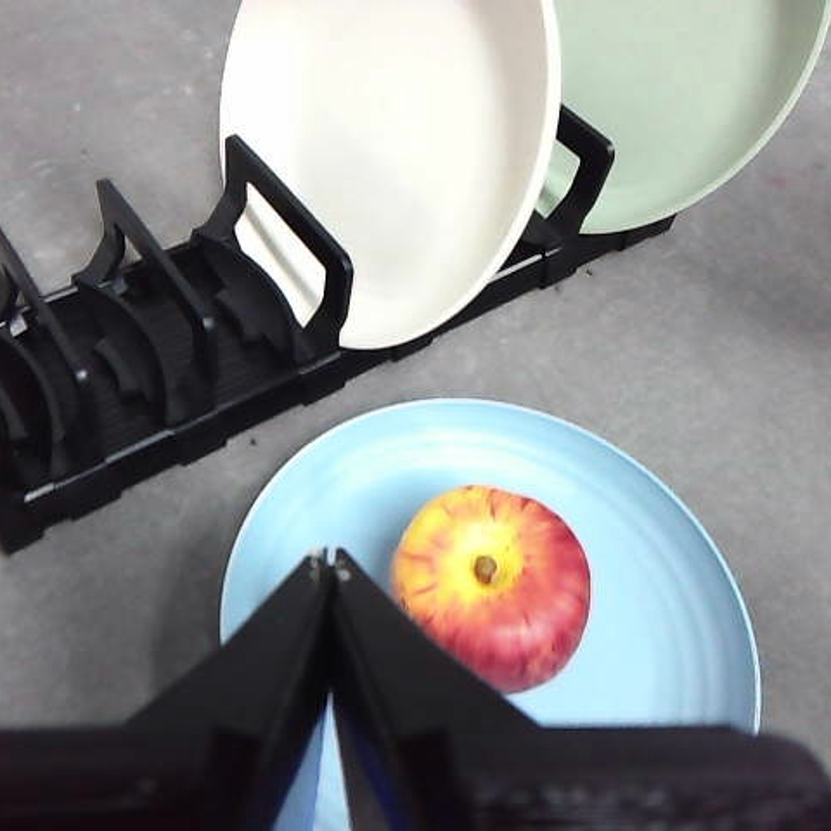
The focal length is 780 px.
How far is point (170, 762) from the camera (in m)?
0.054
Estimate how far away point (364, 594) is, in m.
0.111
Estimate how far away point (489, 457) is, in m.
0.360
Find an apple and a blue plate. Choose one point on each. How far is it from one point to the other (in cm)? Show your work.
Apple: at (490, 570), depth ≈ 26.5 cm
Blue plate: at (667, 653), depth ≈ 31.4 cm
Difference in the image plane ≈ 9.0 cm
Depth difference = 31.4 - 26.5 = 4.9 cm
Total distance = sqrt(difference in the image plane^2 + depth difference^2) = sqrt(9.0^2 + 4.9^2) = 10.2 cm
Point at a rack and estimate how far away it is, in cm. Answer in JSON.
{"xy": [78, 390], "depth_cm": 30.2}
